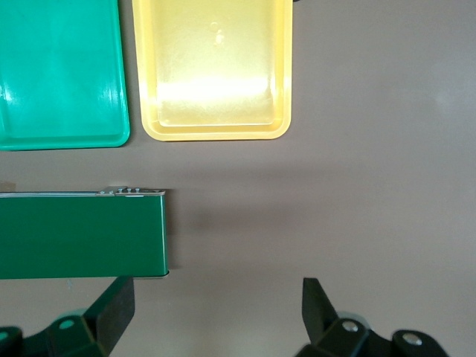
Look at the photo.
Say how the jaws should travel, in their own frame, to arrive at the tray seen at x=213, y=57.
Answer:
1.3 inches left; 9.3 inches up; 15.0 inches forward.
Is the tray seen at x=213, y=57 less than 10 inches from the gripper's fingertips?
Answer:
No.
